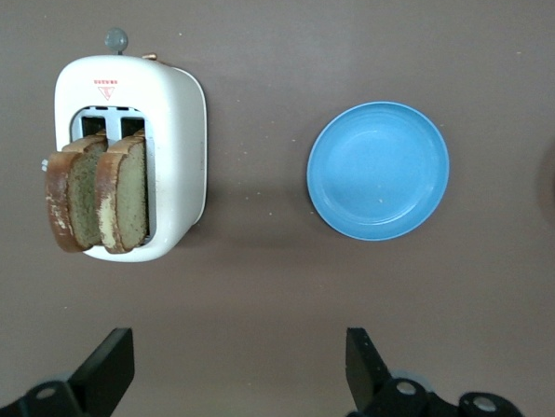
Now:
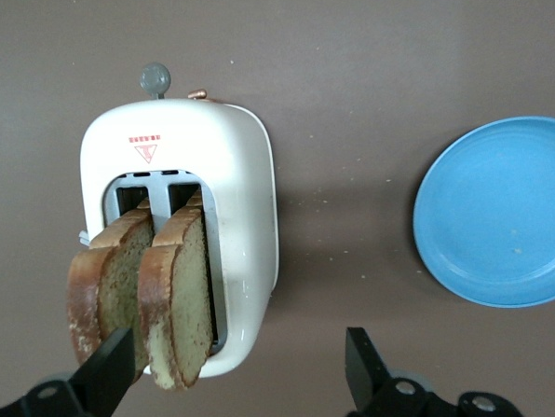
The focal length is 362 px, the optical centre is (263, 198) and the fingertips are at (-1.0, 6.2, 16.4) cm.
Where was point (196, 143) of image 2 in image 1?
[143, 89]
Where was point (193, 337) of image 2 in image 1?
[130, 221]
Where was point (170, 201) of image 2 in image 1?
[122, 130]
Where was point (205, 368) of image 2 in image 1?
[139, 254]
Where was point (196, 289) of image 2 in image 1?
[136, 191]
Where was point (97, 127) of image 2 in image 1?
[69, 69]
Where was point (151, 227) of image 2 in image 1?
[106, 148]
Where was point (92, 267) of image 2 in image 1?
[64, 161]
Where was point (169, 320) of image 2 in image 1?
[115, 197]
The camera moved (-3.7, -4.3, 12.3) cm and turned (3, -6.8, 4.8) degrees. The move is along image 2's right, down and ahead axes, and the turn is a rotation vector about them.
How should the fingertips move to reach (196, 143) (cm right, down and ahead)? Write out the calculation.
Match in image 1: (143, 89)
Lens distortion: small, but the parallax is too slight for a reliable depth
Estimated depth ≈ 25.2 cm
Right of the camera = (x - centre x) × depth / focal length = (196 - 263) × 25.2 / 362 = -4.7 cm
Down from the camera = (y - centre y) × depth / focal length = (143 - 198) × 25.2 / 362 = -3.8 cm
From the fingertips = (right, down, depth) - fingertips = (-4.7, -3.8, 25.2) - (-1.0, 6.2, 16.4) = (-3.7, -10.0, 8.8) cm
Is that point where the fingertips would close? no
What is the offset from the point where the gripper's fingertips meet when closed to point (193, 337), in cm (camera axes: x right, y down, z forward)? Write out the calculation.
Match in image 1: (130, 221)
Lens distortion: small
Corrected for the turn = (130, 221) rotated by (-3, 6.8, -4.8) degrees = (179, 248)
Shift in y = 248 - 337 = -89 px
Pixels from centre = 248 - 198 = 50 px
Depth = (focal length × move down - pixels from centre × move ahead) / shift = (362 × (-4.3) - 50 × 12.3) / (-89) = (-1556.6 - 615) / (-89) = -2171.6 / (-89) = 24.4 cm
Right of the camera = (x - centre x) × depth / focal length = (193 - 263) × 24.4 / 362 = -4.7 cm
Down from the camera = (y - centre y) × depth / focal length = (337 - 198) × 24.4 / 362 = 9.4 cm
From the fingertips = (right, down, depth) - fingertips = (-4.7, 9.4, 24.4) - (-1.0, 6.2, 16.4) = (-3.7, 3.2, 8.0) cm
Is that point where the fingertips would close? no
